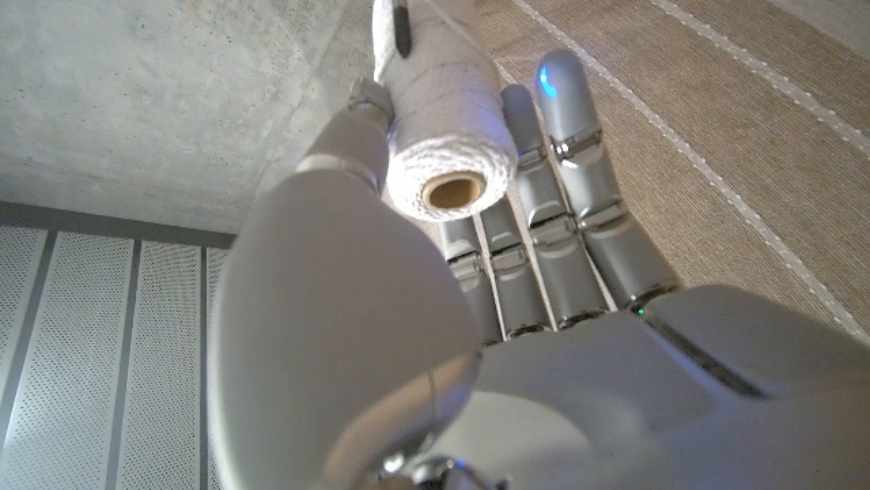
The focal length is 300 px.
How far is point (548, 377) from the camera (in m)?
0.062
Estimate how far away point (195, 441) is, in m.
0.873
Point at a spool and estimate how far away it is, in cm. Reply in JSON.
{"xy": [451, 134], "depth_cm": 10.0}
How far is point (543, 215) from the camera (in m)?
0.116
